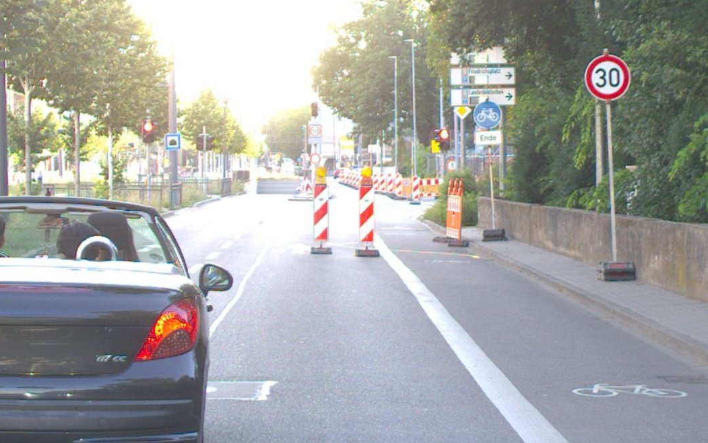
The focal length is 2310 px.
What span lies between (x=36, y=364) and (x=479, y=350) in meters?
10.3

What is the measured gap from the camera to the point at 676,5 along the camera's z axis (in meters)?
32.6

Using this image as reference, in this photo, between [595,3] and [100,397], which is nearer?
[100,397]

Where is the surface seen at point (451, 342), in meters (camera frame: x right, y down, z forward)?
(0.87, 1.09, 20.82)

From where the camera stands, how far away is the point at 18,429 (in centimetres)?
977

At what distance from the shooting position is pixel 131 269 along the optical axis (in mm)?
10811

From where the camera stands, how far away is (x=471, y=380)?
17.1 metres

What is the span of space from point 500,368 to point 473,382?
130 centimetres

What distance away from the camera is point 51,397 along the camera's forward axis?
9.79m

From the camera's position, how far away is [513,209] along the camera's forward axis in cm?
5470

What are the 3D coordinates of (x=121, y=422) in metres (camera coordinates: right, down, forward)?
(-0.99, 0.85, 9.87)

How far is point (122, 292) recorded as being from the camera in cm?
998

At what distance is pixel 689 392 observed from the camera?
16.4m

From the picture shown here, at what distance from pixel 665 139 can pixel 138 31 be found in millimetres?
29507

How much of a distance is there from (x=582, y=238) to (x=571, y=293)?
33.9ft

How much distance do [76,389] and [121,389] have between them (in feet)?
0.67

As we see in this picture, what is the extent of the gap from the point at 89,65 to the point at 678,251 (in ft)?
82.4

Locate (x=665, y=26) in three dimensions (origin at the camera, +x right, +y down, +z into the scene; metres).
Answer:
(4.30, -2.67, 31.80)

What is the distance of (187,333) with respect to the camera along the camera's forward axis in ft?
33.4
